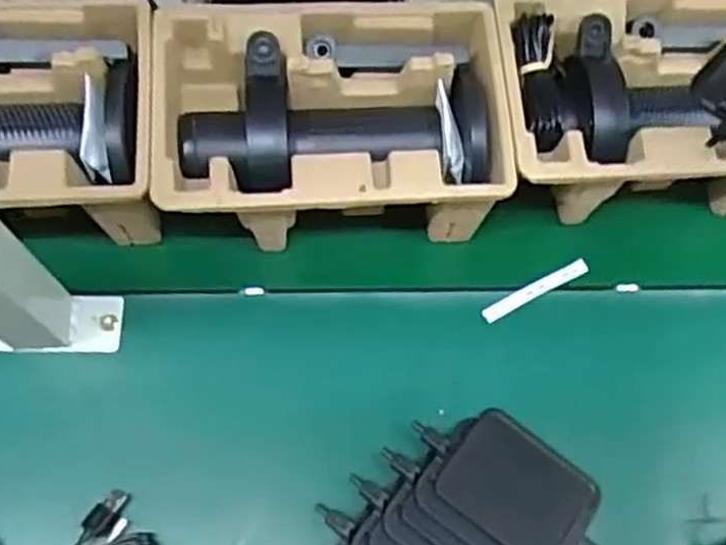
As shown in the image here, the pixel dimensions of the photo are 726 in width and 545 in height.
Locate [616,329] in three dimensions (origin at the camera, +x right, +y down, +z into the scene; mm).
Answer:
(205, 46, 638)

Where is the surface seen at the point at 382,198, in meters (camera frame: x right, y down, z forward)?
(0.013, -0.046, 0.506)

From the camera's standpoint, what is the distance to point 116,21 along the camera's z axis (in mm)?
551

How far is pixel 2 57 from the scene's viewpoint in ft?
1.787

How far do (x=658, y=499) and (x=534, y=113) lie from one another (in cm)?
31.5

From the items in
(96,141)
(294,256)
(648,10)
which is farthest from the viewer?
(294,256)

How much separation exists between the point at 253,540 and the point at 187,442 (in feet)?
0.264

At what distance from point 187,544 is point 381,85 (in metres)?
0.331

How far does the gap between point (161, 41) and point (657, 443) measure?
1.523ft

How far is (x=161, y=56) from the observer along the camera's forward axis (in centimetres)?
53.0

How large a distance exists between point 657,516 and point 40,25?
1.837 feet

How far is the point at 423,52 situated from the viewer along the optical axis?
55.5cm

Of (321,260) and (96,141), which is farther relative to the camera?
(321,260)

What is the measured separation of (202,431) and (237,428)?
0.088 feet

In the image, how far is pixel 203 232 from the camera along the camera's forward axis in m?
0.620

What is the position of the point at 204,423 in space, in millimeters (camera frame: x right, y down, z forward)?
(-110, 105, 568)

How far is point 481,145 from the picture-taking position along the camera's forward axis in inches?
20.50

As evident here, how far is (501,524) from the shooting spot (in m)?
0.510

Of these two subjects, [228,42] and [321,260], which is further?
[321,260]

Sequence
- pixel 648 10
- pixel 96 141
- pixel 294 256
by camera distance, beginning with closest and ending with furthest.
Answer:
pixel 96 141 < pixel 648 10 < pixel 294 256

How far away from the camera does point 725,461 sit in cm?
59.5

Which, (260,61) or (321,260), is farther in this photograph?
(321,260)

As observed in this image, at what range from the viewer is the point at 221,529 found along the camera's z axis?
0.540 meters
